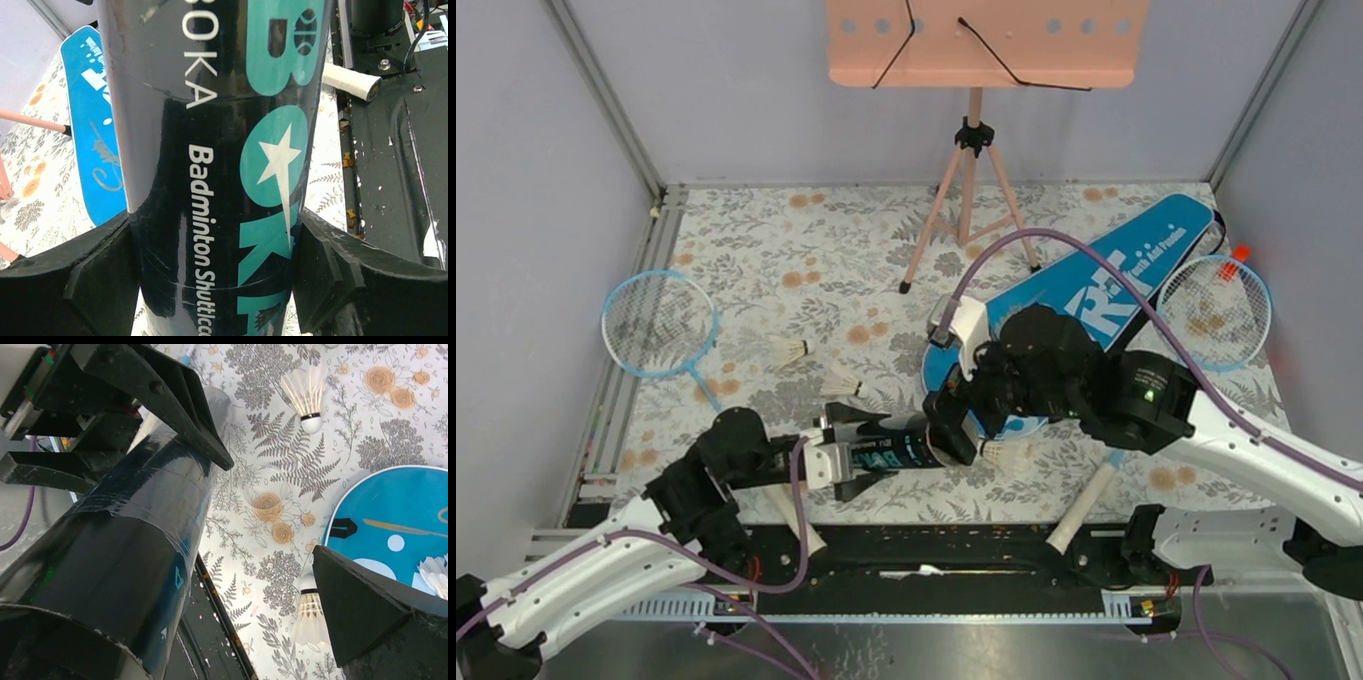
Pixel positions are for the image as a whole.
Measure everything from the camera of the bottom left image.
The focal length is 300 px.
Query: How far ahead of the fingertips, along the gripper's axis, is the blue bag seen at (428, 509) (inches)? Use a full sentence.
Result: Along the gripper's pointing direction, the blue bag seen at (428, 509) lies ahead of the fingertips by 7 in.
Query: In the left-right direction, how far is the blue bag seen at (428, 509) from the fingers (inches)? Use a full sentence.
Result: Seen from the wrist camera, the blue bag seen at (428, 509) is offset from the fingertips by 10 in to the right.
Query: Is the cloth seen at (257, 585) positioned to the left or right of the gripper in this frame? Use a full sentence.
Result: In this image, the cloth seen at (257, 585) sits on the gripper's right.
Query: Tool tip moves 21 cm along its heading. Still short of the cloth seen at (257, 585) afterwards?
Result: No
